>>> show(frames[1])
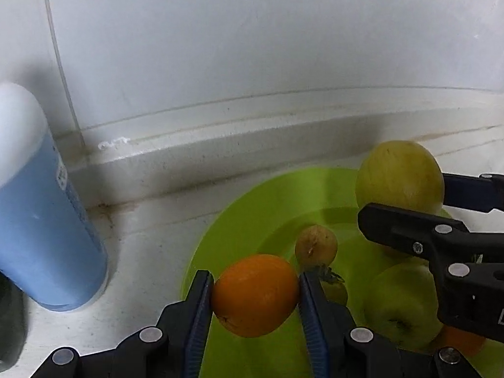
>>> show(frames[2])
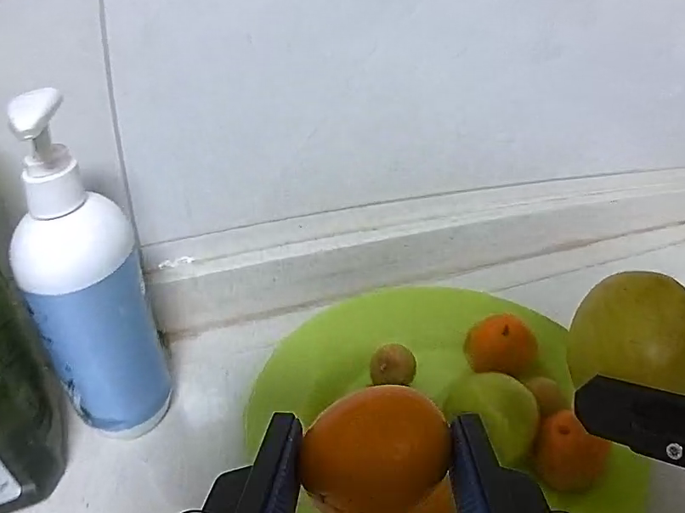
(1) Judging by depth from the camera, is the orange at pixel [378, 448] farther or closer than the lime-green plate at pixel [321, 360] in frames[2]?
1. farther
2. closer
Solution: 2
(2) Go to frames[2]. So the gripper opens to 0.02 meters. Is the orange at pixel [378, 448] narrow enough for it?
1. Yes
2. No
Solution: 2
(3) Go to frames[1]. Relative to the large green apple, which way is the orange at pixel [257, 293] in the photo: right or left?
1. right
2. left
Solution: 2
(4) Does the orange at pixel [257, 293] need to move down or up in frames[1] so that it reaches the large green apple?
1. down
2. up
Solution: 2
